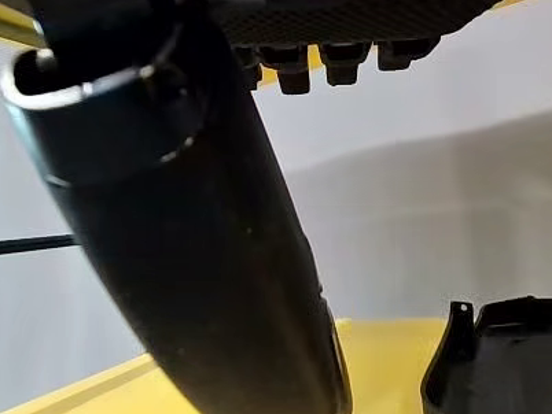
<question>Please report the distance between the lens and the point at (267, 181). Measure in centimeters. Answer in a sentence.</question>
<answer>That's 6.0 centimeters.</answer>
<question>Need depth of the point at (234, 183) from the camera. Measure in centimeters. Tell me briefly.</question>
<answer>5.6 centimeters from the camera.</answer>
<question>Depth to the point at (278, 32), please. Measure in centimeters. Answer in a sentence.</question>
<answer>The camera is 6.8 centimeters from the point at (278, 32).</answer>
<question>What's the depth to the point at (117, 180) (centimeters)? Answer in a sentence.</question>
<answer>Its depth is about 5.3 centimeters.</answer>
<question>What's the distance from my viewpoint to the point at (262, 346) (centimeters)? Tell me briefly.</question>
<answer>Roughly 6.4 centimeters from the viewpoint.</answer>
